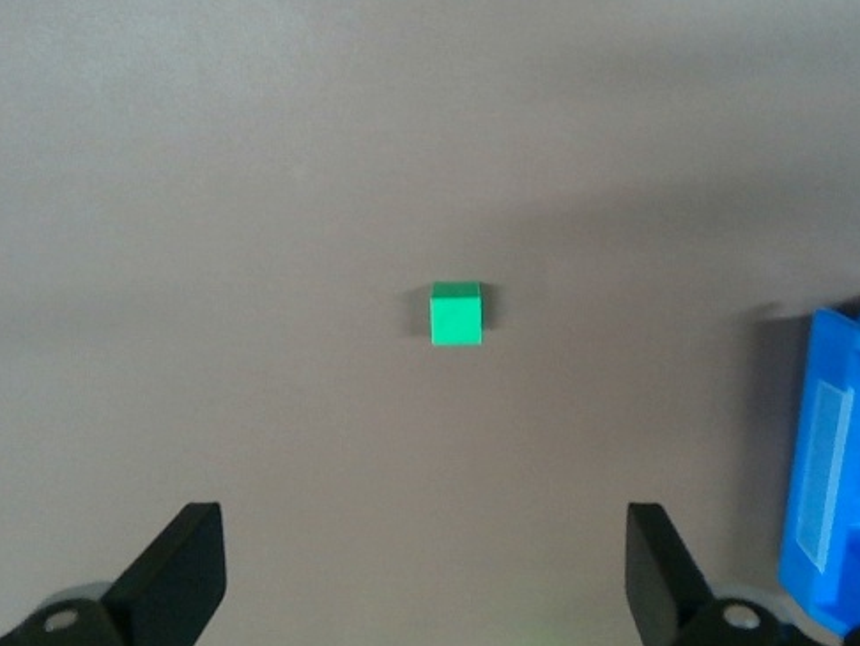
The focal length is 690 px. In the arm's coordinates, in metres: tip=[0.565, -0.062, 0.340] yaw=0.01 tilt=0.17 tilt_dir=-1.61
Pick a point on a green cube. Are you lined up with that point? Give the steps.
Green cube: pixel (457, 299)
Where the gripper would land: (458, 254)
Offset right in the image ~ -0.001 m
Offset up in the image ~ -0.028 m
Image right, in the arm's axes = (cos(yaw), sin(yaw)) = (cos(0.01), sin(0.01)) = (1.000, 0.010)
Image up, in the arm's axes = (-sin(yaw), cos(yaw)) = (-0.010, 1.000)
Move = offset right * image right + offset up * image up = -0.001 * (1.000, 0.010) + (-0.028) * (-0.010, 1.000) = (-0.001, -0.028) m
Goal = tip + move = (0.565, -0.062) + (-0.001, -0.028) = (0.564, -0.090) m
Distance to move = sqrt((-0.001)**2 + (-0.028)**2) = 0.028 m
Lined up (within 0.02 m)? 0.028 >= 0.02, so no
